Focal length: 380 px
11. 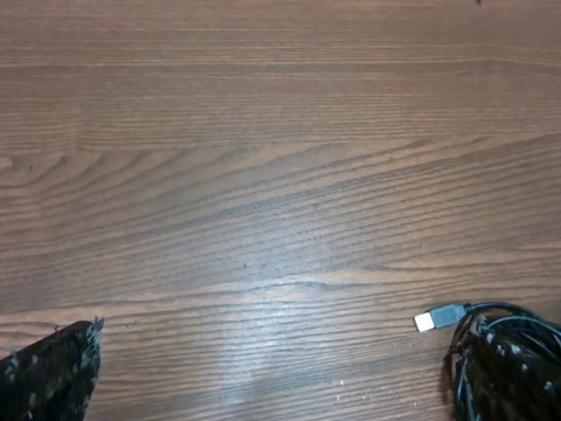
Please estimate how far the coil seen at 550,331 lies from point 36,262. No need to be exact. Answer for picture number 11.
402 mm
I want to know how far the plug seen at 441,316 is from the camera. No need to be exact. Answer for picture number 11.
315 mm
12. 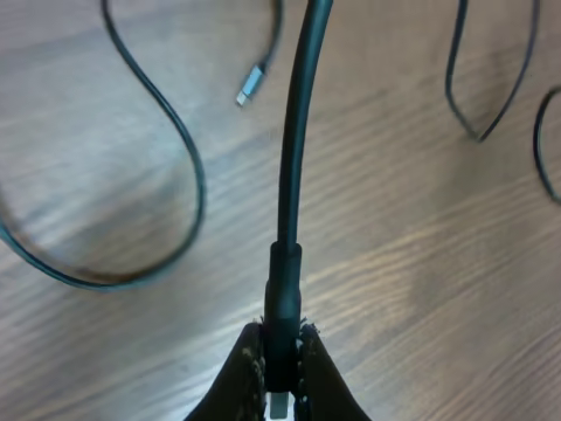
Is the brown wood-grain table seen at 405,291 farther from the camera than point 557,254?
no
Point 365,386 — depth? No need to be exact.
320 mm
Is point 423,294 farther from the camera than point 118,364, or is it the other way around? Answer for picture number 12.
point 423,294
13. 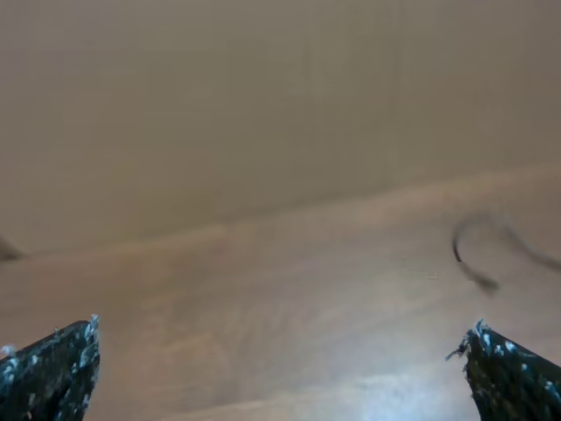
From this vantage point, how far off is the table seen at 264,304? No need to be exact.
700 mm
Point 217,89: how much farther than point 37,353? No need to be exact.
541 mm
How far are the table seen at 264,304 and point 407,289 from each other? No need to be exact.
262 mm
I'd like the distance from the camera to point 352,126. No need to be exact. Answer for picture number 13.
706 mm
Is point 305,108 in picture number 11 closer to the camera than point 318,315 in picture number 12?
no
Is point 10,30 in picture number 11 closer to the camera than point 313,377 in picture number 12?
no
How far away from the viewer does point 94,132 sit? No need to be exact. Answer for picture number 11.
322 mm
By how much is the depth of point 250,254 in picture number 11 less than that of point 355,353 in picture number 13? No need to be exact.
313 mm
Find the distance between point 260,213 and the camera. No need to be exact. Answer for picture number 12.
287 mm
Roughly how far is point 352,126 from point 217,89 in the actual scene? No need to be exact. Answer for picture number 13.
255 mm
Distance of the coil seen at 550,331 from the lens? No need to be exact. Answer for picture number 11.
300 mm
